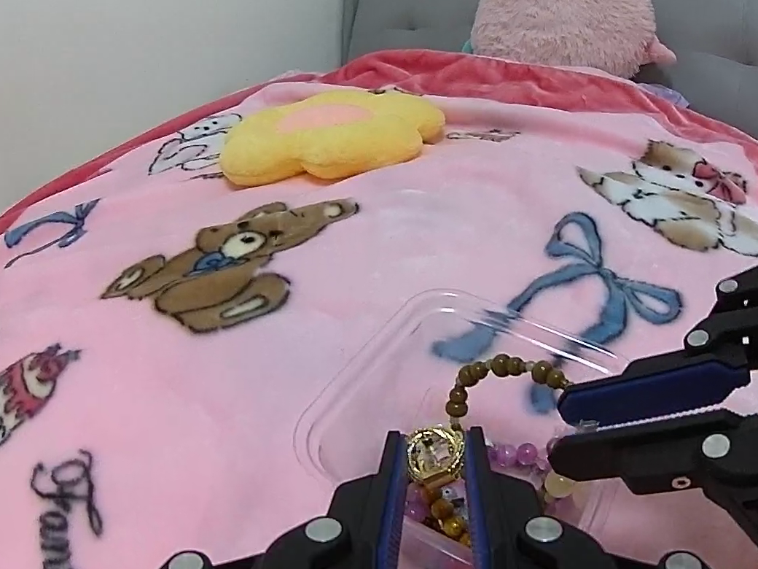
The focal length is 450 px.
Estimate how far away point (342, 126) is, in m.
0.489
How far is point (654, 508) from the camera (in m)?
0.181
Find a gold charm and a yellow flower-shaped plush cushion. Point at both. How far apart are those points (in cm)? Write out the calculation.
Gold charm: pixel (432, 448), depth ≈ 13.1 cm
Yellow flower-shaped plush cushion: pixel (339, 133), depth ≈ 47.9 cm
Difference in the image plane ≈ 29.8 cm
Depth difference = 47.9 - 13.1 = 34.8 cm
Straight-line distance = √(difference in the image plane² + depth difference²) = √(29.8² + 34.8²) = 45.8 cm
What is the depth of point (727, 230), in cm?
37.0
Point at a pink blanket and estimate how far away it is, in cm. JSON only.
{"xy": [88, 393], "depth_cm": 22.4}
